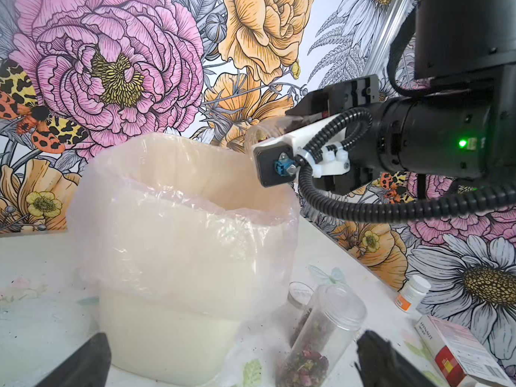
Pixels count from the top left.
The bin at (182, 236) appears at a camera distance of 0.22 m.
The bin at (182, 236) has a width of 0.23 m.
